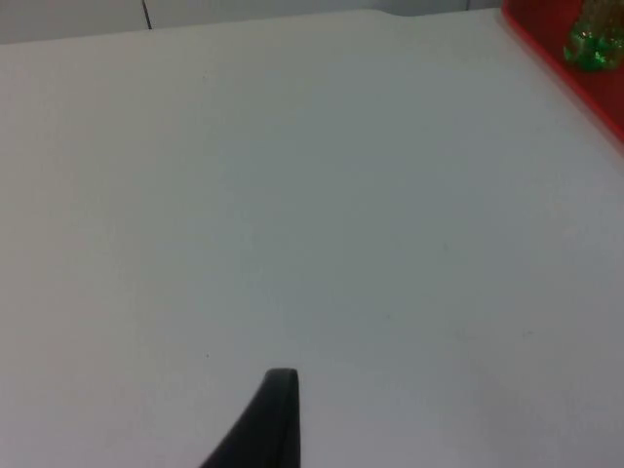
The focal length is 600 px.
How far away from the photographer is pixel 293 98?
0.638 m

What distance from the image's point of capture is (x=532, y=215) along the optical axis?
524 millimetres

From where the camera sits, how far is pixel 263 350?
0.443 meters

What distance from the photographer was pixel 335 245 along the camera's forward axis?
50.7 cm

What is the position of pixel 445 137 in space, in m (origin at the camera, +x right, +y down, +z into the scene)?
(0.128, -0.105, 0.592)

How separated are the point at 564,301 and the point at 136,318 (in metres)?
0.331

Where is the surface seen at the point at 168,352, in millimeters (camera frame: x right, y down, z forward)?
(-109, 80, 444)

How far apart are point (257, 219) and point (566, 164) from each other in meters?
0.293

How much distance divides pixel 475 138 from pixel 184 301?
322 mm

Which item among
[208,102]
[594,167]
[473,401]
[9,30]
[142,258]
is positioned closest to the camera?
[473,401]

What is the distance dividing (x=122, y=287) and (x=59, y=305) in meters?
0.048

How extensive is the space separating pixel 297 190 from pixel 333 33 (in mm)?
265

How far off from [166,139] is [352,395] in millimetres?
327

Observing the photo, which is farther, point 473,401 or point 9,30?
point 9,30

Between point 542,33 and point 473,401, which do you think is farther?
point 542,33

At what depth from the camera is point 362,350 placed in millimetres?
442

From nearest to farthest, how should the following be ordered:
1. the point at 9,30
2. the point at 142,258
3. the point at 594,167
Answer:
1. the point at 142,258
2. the point at 594,167
3. the point at 9,30

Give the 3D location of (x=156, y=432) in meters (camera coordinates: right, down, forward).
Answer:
(-0.107, 0.126, 0.405)

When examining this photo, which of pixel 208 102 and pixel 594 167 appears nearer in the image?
pixel 594 167

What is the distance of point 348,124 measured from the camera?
1.998ft

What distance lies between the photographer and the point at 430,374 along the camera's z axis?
0.428m

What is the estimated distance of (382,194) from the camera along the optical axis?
54.5cm

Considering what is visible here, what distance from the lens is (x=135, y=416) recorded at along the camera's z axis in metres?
0.413
